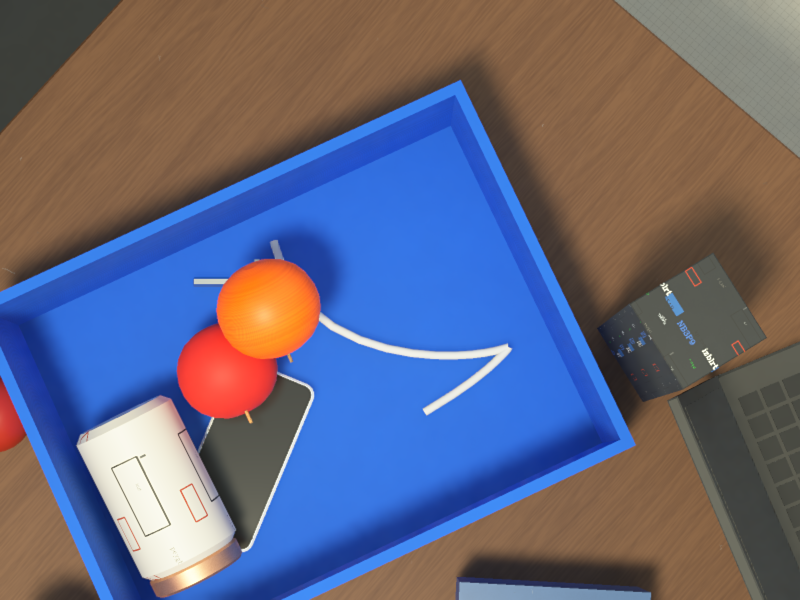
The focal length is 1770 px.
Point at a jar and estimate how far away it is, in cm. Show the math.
Position in the image: (160, 496)
Endpoints: (119, 414), (202, 580)
Size in pixels = sqrt((202 - 119)^2 + (580 - 414)^2) = 186 px
Physical size: about 13.9 cm
Depth = focal length * physical size / size in pixels = 1770 * 13.9 / 186 = 132.3 cm
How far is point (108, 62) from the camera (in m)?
1.443
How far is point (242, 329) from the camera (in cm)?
128.8
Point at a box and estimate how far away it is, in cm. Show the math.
Position in the image: (681, 330)
Endpoints: (654, 288), (707, 374)
Size in pixels = sqrt((707 - 654)^2 + (374 - 288)^2) = 101 px
Physical size: about 6.9 cm
Depth = focal length * physical size / size in pixels = 1770 * 6.9 / 101 = 120.9 cm
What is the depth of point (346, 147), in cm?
132.4
